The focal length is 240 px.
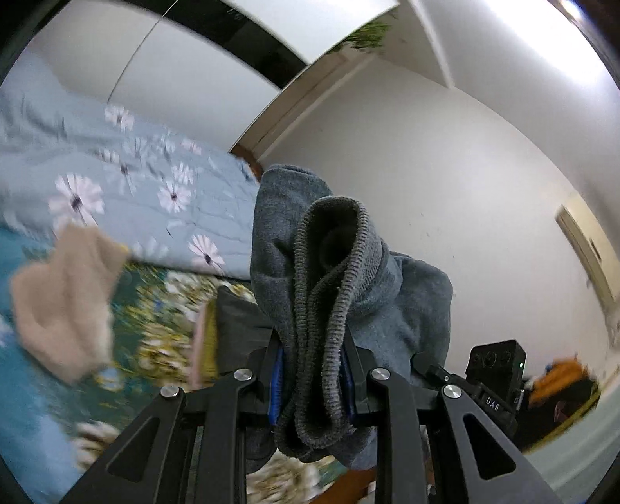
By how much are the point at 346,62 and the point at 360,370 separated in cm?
301.4

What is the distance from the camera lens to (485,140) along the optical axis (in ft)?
4.61

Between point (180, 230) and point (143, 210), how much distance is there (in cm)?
14.1

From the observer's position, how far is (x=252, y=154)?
2.78 meters

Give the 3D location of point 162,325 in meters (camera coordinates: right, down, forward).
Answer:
(-0.370, 0.179, 0.500)

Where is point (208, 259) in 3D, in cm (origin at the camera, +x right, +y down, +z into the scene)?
(-32.3, 2.1, 72.2)

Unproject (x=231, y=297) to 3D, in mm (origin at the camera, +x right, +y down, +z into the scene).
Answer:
(-186, 106, 545)

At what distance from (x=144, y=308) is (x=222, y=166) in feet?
2.93

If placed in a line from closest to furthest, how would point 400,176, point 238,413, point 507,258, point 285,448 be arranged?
point 238,413
point 285,448
point 507,258
point 400,176

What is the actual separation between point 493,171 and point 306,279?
1.99 meters

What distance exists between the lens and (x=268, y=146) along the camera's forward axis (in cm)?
276.1

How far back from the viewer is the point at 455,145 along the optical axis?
1.56 meters

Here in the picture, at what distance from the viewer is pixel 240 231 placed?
3.126 ft

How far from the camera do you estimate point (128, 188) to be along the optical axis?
57.2cm

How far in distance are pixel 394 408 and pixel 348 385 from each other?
2.2 cm

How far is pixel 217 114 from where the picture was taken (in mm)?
1318

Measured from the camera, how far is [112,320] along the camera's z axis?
1.294ft

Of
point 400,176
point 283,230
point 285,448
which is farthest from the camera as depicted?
point 400,176

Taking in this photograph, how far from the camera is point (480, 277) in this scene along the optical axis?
1.38 meters

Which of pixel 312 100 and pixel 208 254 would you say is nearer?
pixel 208 254

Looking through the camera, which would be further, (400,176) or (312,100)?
(312,100)

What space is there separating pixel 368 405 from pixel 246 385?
44mm
